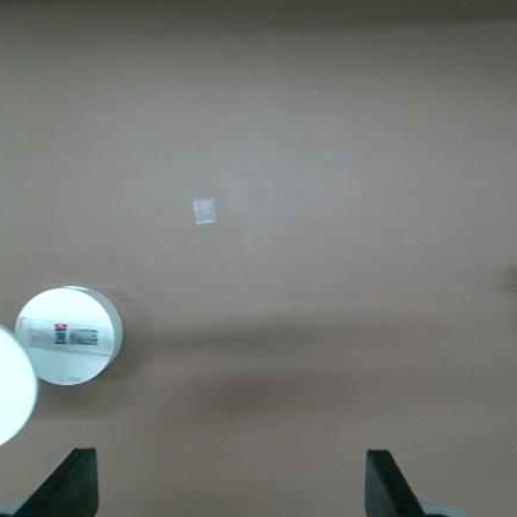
(1) How big is the gap between the gripper tips and the white round-based stand near (67, 329)? Give it in cm. Roughly is fine. Leave out the unit.
Solution: 44
